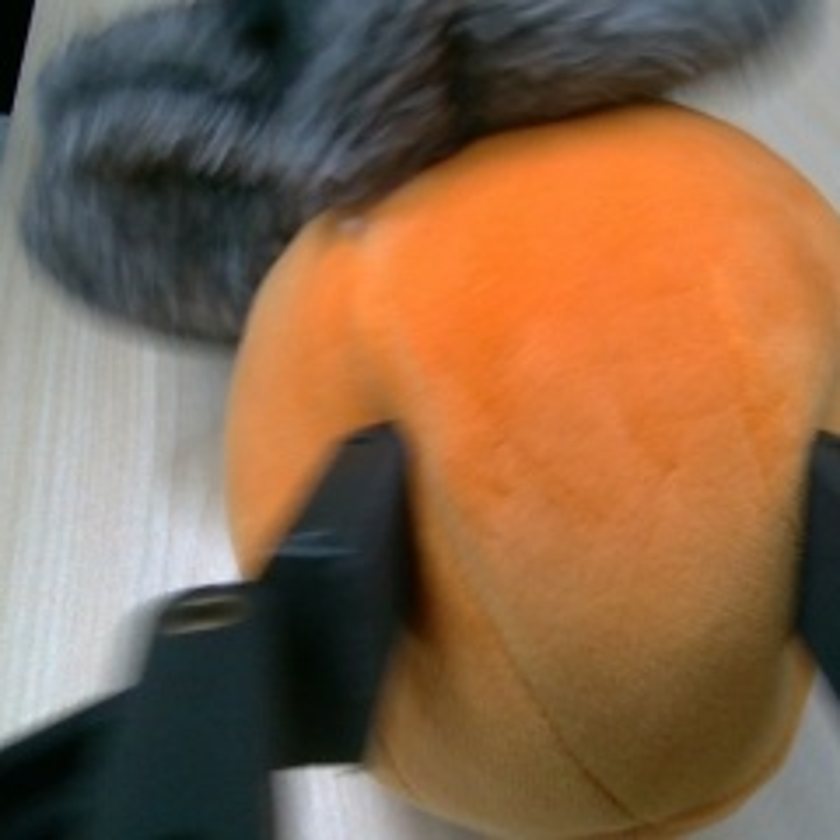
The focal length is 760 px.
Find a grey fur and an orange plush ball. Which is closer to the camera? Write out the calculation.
Grey fur: at (222, 131), depth: about 12.5 cm
Orange plush ball: at (593, 306), depth: about 9.0 cm
Depths: 9.0 < 12.5
Closer to the camera: orange plush ball
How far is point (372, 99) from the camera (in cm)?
9.5
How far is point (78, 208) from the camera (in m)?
0.140
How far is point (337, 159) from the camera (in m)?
0.097
